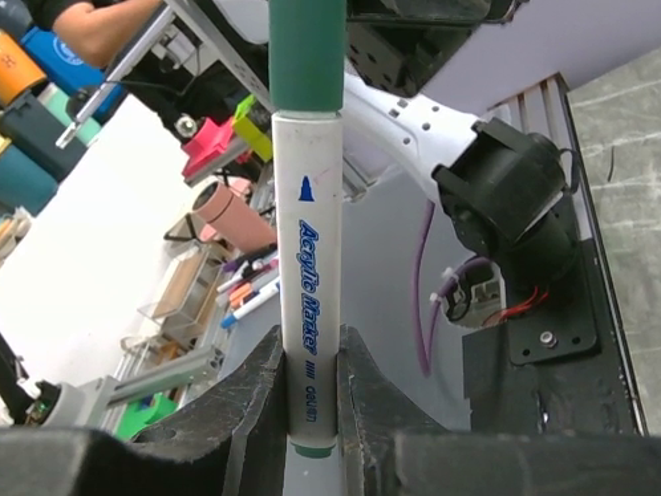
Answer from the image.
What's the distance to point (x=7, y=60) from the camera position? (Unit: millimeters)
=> 2364 millimeters.
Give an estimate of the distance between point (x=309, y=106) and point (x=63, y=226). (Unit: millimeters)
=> 2470 millimeters.
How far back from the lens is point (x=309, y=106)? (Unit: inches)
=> 3.8 inches.
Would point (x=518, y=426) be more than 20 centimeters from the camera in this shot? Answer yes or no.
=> Yes.
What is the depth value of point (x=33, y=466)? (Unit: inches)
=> 1.3 inches.
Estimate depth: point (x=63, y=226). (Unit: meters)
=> 2.274 meters.
